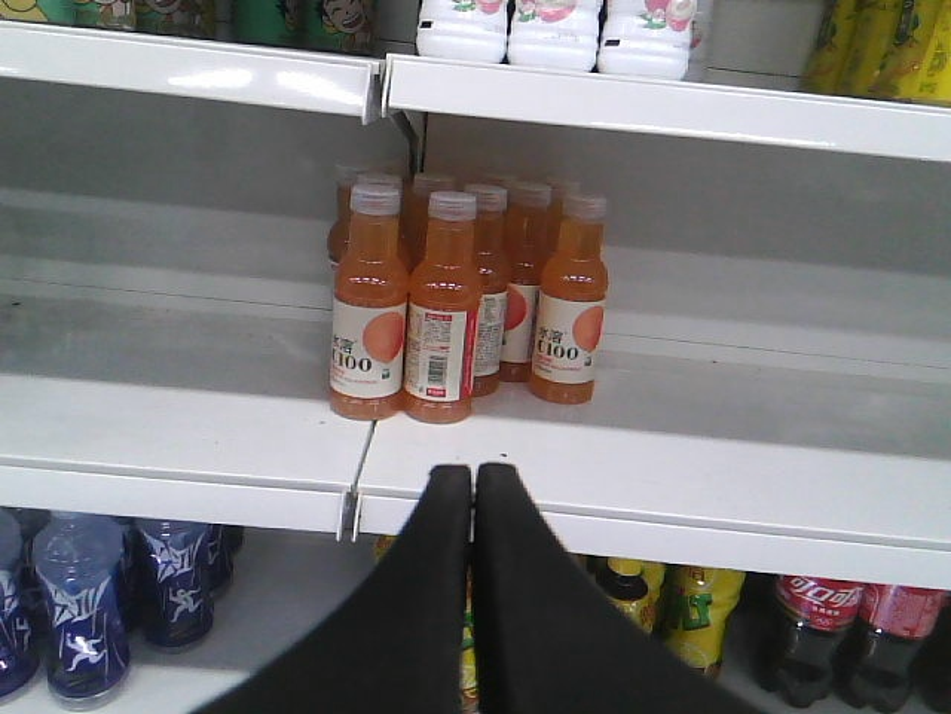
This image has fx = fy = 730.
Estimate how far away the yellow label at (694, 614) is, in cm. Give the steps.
Physical span: about 6.0 cm
Edge pixels: (667, 607), (726, 623)
Span in pixels = sqrt((726 - 667)^2 + (623 - 607)^2) = 61 px
Distance from the camera = focal length * physical span / span in pixels = 730 * 6.0 / 61 = 71.8 cm
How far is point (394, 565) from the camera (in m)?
0.09
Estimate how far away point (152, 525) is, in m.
0.71
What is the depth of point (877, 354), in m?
0.87
